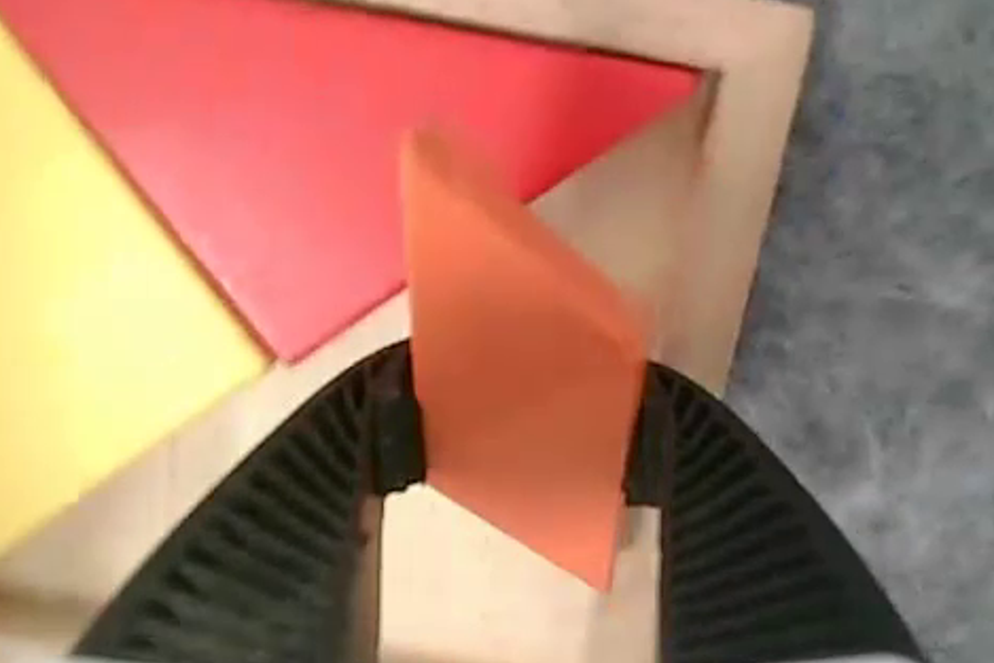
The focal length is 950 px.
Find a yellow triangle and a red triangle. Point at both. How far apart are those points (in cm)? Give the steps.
Yellow triangle: at (75, 337), depth ≈ 13.5 cm
Red triangle: at (253, 109), depth ≈ 12.6 cm
Gap in the image plane ≈ 4.2 cm
Depth gap = 13.5 - 12.6 = 0.9 cm
Total distance = √(gap in the image plane² + depth gap²) = √(4.2² + 0.9²) = 4.3 cm
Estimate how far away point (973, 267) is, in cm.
13.7
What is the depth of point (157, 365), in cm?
13.6
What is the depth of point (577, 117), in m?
0.125
